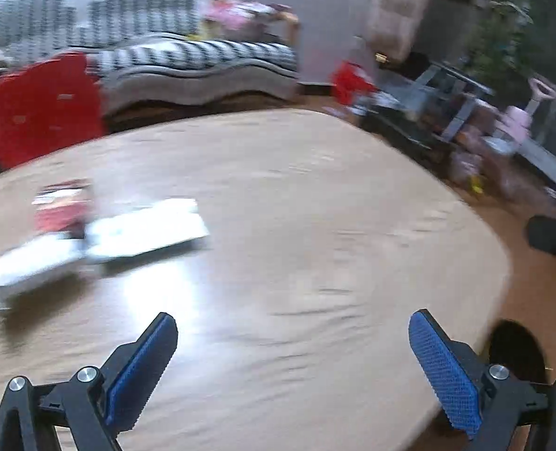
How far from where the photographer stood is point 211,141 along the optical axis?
1.364 ft

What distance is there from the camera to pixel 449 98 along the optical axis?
1.154 metres

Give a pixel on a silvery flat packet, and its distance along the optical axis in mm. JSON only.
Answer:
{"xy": [146, 234], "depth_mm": 252}

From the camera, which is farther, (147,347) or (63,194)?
(63,194)

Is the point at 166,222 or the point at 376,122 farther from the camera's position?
the point at 376,122

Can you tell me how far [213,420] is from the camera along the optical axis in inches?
6.01

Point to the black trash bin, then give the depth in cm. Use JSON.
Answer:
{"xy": [519, 351], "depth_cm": 45.0}

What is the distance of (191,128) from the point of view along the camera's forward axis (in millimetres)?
442

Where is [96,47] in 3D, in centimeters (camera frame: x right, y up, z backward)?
(-83.3, 81.2, -92.3)

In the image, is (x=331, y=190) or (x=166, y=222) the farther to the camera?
(x=331, y=190)

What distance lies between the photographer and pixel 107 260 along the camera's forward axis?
8.97 inches

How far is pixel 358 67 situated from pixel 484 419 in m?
2.533

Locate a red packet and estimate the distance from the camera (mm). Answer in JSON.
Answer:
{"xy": [62, 210], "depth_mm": 224}

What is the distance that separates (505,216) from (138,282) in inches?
71.87

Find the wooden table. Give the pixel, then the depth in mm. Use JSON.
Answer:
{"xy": [313, 234], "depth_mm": 298}

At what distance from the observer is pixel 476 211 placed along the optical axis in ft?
4.165

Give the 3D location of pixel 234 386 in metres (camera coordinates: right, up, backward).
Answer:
(-0.031, -0.110, -0.173)

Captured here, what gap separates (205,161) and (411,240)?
28.1 centimetres

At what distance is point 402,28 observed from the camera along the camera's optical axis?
1.718 meters

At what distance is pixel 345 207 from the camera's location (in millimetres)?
341

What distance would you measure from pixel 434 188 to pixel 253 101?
85.2cm
